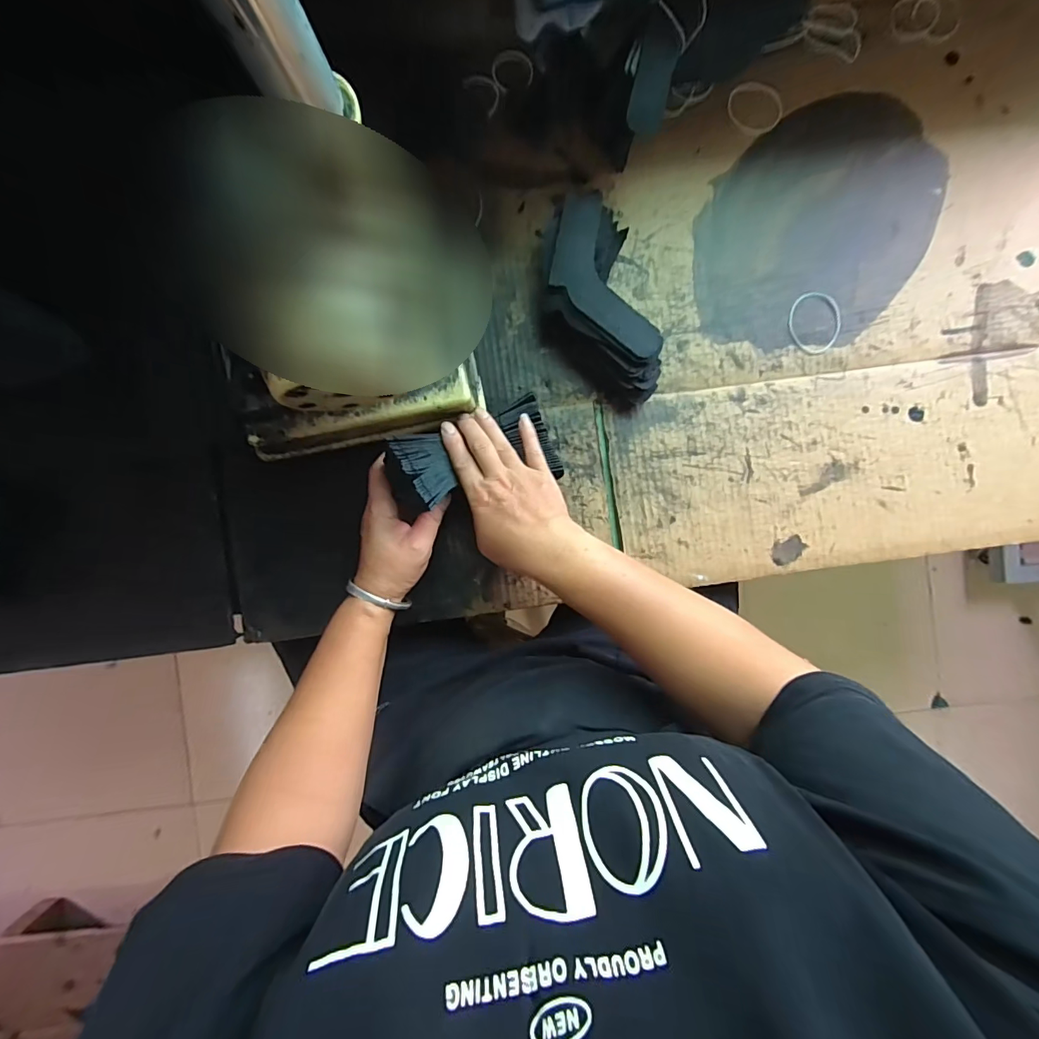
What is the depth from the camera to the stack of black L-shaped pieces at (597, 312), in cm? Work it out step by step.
Edge pixels: (565, 195), (642, 404)
Physical size across the line of sight ≈ 21.3 cm
Apparent size = √((642 − 565)² + (404 − 195)²) = 223 px
Focal length ≈ 460 px
Depth = focal length × physical size / apparent size = 460 × 21.3 / 223 = 43.9 cm
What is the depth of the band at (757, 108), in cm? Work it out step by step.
Edge pixels: (726, 108), (783, 108)
Physical size across the line of sight ≈ 5.7 cm
Apparent size = 783 − 726 = 57 px
Depth = focal length × physical size / apparent size = 460 × 5.7 / 57 = 46.0 cm
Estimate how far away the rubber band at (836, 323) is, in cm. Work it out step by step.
Edge pixels: (814, 291), (814, 356)
Physical size across the line of sight ≈ 6.6 cm
Apparent size = 356 − 291 = 65 px
Depth = focal length × physical size / apparent size = 460 × 6.6 / 65 = 46.7 cm
